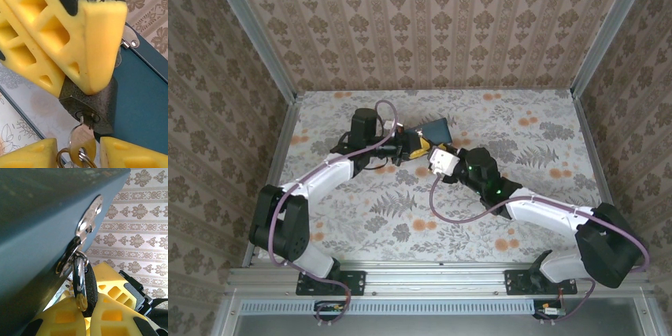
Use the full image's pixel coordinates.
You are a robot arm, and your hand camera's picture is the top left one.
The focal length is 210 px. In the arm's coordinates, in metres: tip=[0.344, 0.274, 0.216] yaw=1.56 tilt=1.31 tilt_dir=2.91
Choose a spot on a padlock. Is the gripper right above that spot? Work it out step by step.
Padlock: at (93, 103)
Where the gripper would land: (79, 147)
Offset right in the image ≈ -0.008 m (as if seen from straight overhead; perspective puts the point's pixel right of the landing spot)
Offset up in the image ≈ 0.009 m
Image right, in the arm's axes = (cos(yaw), sin(yaw)) = (cos(1.56), sin(1.56)) = (0.011, 1.000)
Image up, in the arm's axes = (-sin(yaw), cos(yaw)) = (-1.000, 0.011)
Move = offset right × image right + offset up × image up = -0.008 × (0.011, 1.000) + 0.009 × (-1.000, 0.011) = (-0.009, -0.008) m
Goal = tip + move = (0.344, 0.274) + (-0.009, -0.008) = (0.335, 0.266) m
Length of the move = √((-0.009)² + (-0.008)²) = 0.012 m
Lined up (within 0.02 m)? 0.012 < 0.02, so yes
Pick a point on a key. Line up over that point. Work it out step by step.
Key: at (82, 145)
Where the gripper would land: (79, 147)
Offset right in the image ≈ -0.003 m
Offset up in the image ≈ -0.002 m
Image right, in the arm's axes = (cos(yaw), sin(yaw)) = (cos(1.56), sin(1.56)) = (0.011, 1.000)
Image up, in the arm's axes = (-sin(yaw), cos(yaw)) = (-1.000, 0.011)
Move = offset right × image right + offset up × image up = -0.003 × (0.011, 1.000) + (-0.002) × (-1.000, 0.011) = (0.002, -0.003) m
Goal = tip + move = (0.344, 0.274) + (0.002, -0.003) = (0.346, 0.271) m
Length of the move = √(0.002² + (-0.003)²) = 0.004 m
Lined up before the move (within 0.02 m)? 0.004 < 0.02, so yes
